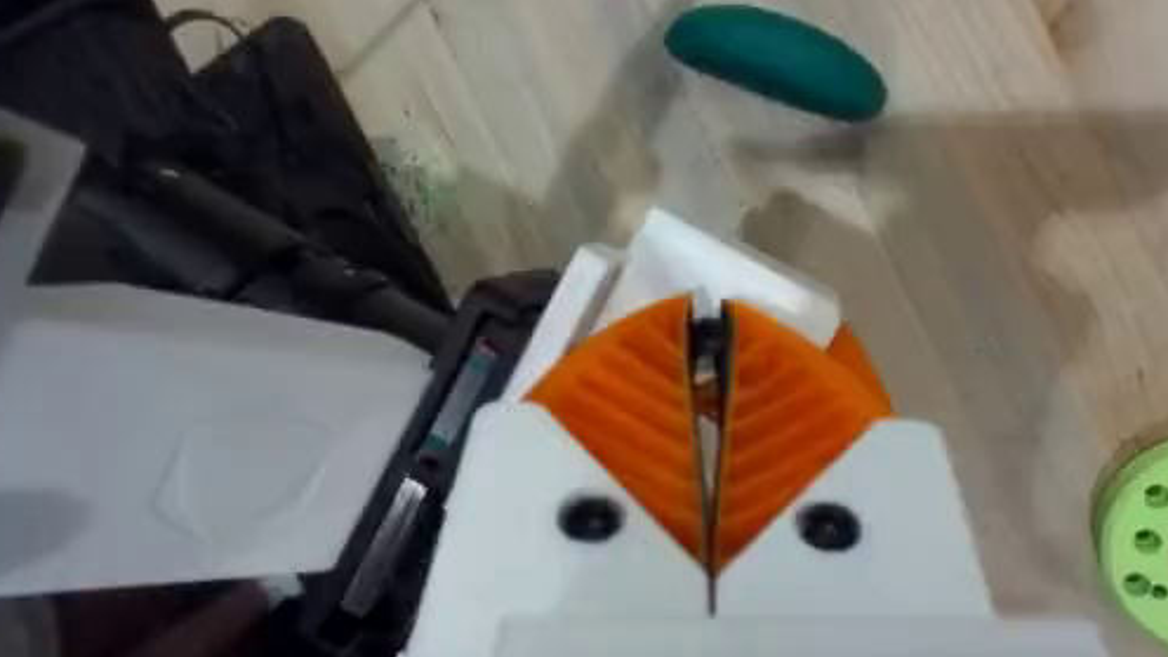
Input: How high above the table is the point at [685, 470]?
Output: 26.9 cm
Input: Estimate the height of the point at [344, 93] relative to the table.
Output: 0.0 cm
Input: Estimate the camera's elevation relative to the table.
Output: 36.8 cm
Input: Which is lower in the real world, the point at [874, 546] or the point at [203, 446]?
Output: The point at [203, 446]
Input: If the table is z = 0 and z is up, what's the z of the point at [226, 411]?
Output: 23.3 cm
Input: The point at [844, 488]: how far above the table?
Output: 27.3 cm
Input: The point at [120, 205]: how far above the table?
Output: 19.3 cm
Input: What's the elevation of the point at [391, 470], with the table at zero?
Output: 19.2 cm
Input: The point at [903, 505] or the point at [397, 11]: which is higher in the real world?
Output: The point at [903, 505]
